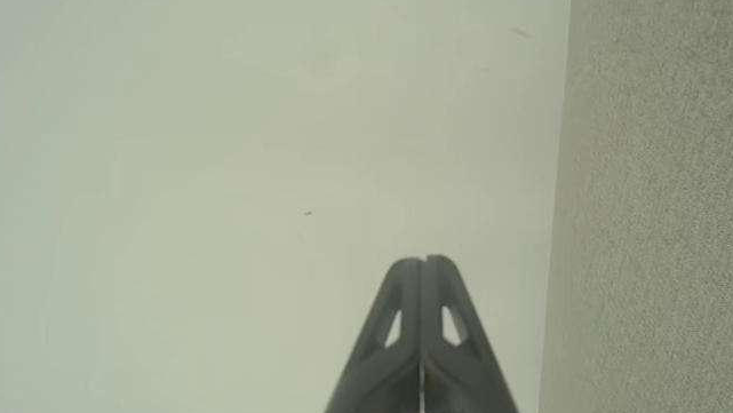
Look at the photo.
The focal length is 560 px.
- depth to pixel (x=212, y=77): 48 cm
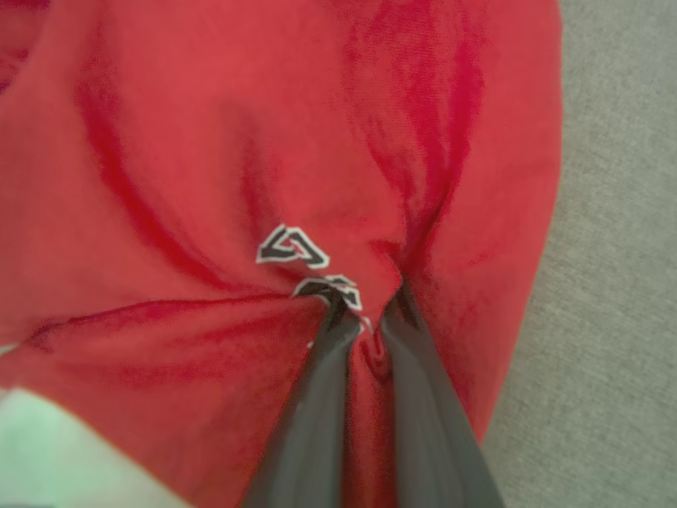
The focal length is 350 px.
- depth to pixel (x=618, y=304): 10 cm
